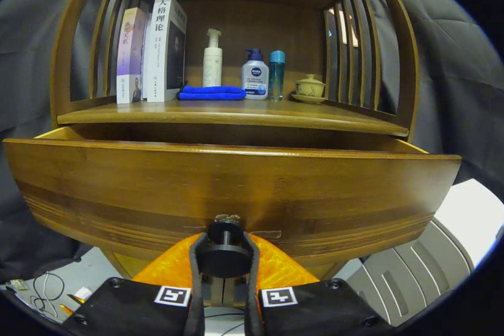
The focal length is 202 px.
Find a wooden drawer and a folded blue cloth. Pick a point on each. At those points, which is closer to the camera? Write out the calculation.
Wooden drawer: at (231, 184), depth ≈ 12.2 cm
Folded blue cloth: at (211, 93), depth ≈ 38.8 cm
Depths: 12.2 < 38.8
Answer: wooden drawer
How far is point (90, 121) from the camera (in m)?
0.224
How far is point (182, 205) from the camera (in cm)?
12.9
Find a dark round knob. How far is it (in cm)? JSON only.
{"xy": [226, 255], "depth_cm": 9.7}
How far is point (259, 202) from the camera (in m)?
0.126
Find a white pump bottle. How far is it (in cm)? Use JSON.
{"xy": [212, 59], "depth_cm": 40.8}
